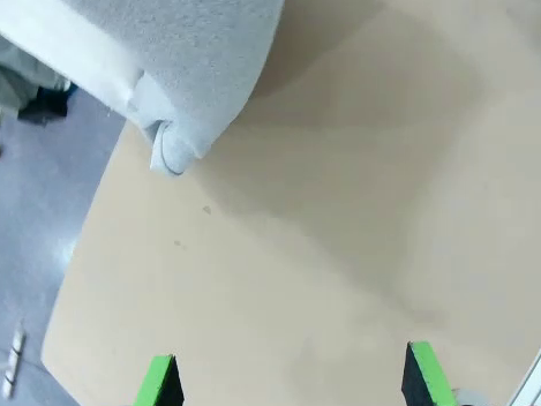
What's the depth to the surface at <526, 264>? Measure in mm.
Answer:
356 millimeters, roughly.
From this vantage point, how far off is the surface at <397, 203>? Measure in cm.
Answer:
Close to 41.4 centimeters.
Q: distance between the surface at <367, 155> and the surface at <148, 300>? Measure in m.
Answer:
~0.326 meters
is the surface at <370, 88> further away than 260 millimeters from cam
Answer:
yes
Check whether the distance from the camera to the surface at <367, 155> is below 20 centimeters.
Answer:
no
